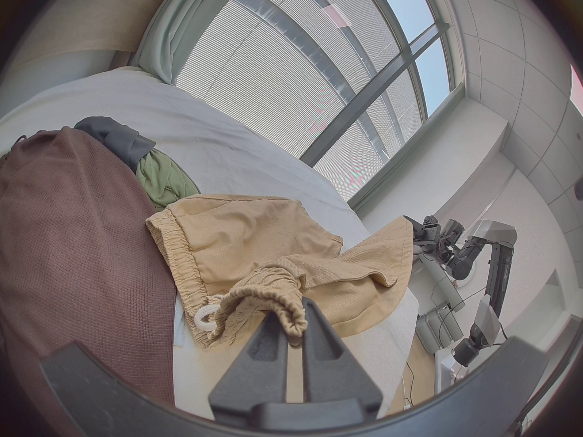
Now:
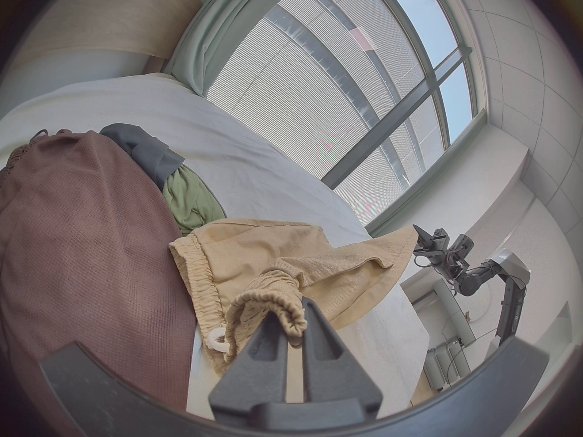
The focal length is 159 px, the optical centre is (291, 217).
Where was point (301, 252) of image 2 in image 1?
[279, 223]
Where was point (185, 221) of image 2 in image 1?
[159, 199]
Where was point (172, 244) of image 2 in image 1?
[148, 220]
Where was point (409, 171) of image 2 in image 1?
[388, 146]
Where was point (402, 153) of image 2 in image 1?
[381, 128]
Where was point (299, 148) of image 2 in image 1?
[274, 128]
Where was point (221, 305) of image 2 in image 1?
[199, 272]
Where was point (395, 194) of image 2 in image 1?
[375, 168]
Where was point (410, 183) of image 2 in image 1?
[390, 156]
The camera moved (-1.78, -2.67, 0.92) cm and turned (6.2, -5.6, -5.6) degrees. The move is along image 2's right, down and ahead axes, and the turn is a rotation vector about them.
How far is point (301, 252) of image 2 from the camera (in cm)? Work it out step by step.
In image 1: (279, 223)
Lens distortion: small
Corrected for the turn = (279, 223) rotated by (-6.2, 5.6, 5.6) degrees = (293, 240)
Parallax in y = 240 - 252 = -12 px
Pixels from centre = 240 - 217 = 23 px
Depth = (focal length · move down - pixels from centre · move ahead) / parallax = (159 · (-2.67) - 23 · 0.92) / (-12) = (-424.53 - 21.16) / (-12) = -445.69 / (-12) = 37.1 cm
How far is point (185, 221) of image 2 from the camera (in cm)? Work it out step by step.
In image 1: (159, 199)
Lens distortion: too large to triangulate
Depth ≈ 19.0 cm
